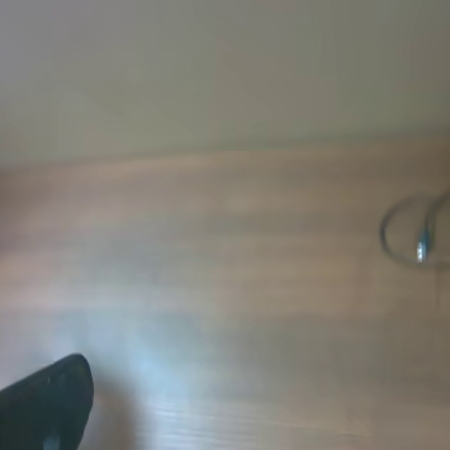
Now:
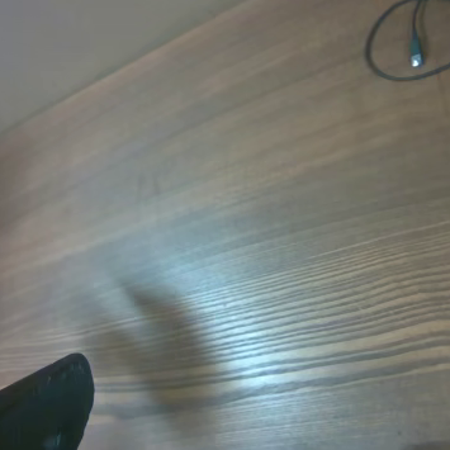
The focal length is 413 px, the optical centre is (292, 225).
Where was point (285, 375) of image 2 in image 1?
out of view
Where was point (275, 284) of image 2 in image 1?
[236, 415]
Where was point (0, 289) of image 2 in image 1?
out of view
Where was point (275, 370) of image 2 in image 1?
out of view
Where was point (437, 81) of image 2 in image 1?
[435, 275]
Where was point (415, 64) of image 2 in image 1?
[419, 253]
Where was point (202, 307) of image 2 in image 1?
[154, 413]
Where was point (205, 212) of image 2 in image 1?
[192, 317]
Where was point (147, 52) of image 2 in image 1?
[191, 153]
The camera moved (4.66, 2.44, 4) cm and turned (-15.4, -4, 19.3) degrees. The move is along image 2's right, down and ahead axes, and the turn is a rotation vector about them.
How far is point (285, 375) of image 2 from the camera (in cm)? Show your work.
Match in image 1: out of view, so can't triangulate
Depth ≈ 46.3 cm
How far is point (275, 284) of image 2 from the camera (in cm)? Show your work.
Match in image 1: (236, 415)
Lens distortion: small
Without the rotation = (236, 415) rotated by (15.4, 4, -19.3) degrees = (311, 297)
Parallax in x = 311 - 275 = 36 px
Pixels from centre = 311 - 292 = 19 px
Depth = (focal length · move right - pixels from centre · move ahead) / parallax = (413 · 4.66 - 19 · 4) / 36 = (1924.58 - 76) / 36 = 1848.58 / 36 = 51.3 cm
